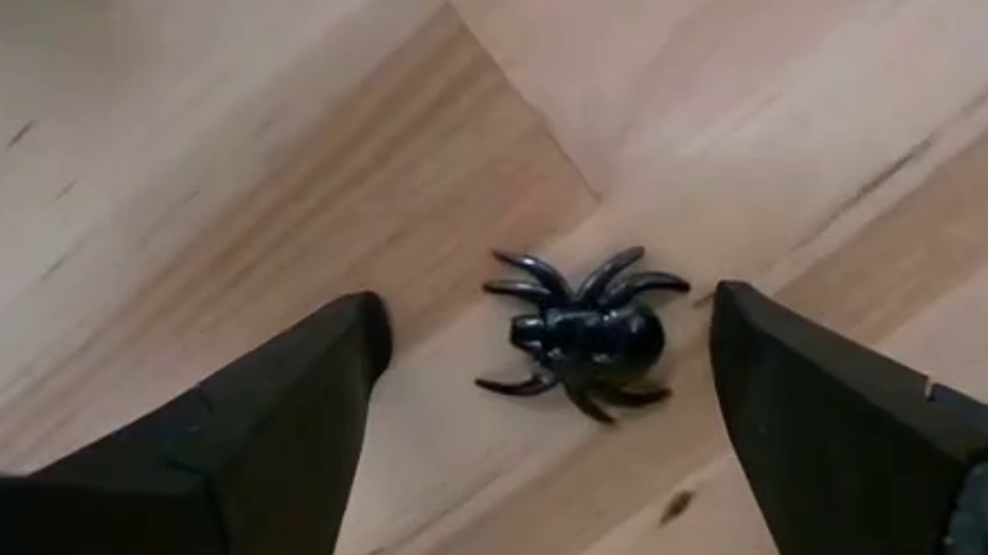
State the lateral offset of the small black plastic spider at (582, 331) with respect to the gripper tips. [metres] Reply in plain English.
The lateral shift required before the jaws line up with the small black plastic spider at (582, 331) is 0.003 metres right.
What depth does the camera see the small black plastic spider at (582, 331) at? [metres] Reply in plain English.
Measured from the camera, the small black plastic spider at (582, 331) is 0.093 metres away.
